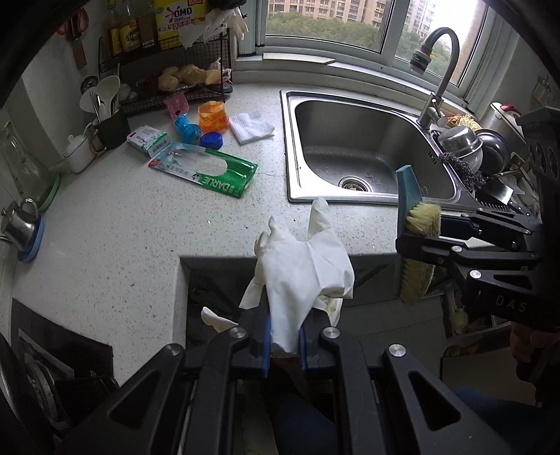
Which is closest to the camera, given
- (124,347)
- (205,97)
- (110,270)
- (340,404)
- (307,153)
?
(340,404)

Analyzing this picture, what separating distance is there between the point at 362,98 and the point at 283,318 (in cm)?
70.3

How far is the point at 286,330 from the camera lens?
0.089 meters

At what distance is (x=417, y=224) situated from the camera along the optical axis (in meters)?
0.125

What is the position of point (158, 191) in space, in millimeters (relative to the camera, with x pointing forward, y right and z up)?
(316, -215, 74)

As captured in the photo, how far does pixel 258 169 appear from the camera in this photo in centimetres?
34.8

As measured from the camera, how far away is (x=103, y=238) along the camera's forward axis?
26.5 cm

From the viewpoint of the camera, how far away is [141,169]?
13.37 inches

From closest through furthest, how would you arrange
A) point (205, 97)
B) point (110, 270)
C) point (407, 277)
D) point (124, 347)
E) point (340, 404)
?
1. point (340, 404)
2. point (407, 277)
3. point (124, 347)
4. point (110, 270)
5. point (205, 97)

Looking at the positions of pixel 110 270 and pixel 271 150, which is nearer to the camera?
pixel 110 270

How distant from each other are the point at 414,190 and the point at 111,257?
1.273 feet

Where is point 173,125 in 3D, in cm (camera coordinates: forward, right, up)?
(41.2, -26.1, 26.0)

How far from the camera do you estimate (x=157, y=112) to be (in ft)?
1.467

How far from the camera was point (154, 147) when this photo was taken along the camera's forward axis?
0.346 meters

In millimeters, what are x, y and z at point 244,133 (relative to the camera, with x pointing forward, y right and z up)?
(383, -77, 199)

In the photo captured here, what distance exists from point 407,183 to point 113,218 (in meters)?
0.411

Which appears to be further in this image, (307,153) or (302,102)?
(307,153)

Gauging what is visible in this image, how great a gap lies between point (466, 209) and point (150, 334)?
2.055ft

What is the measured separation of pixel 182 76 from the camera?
1.273 feet

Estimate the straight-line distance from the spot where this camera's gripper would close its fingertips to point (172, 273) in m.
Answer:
0.192

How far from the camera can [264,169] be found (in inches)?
13.71

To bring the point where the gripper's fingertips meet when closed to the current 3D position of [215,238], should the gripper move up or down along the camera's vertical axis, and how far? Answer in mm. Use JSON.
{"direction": "up", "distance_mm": 29}

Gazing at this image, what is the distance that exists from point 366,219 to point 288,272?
24.7cm

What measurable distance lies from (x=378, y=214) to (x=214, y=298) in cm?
47.5

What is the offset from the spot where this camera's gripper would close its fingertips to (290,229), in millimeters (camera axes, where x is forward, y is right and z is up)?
(166, 10, 42)

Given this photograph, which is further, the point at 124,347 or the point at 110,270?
the point at 110,270

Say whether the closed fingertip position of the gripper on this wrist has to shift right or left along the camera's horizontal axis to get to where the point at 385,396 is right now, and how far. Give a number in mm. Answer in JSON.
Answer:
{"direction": "right", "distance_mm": 36}
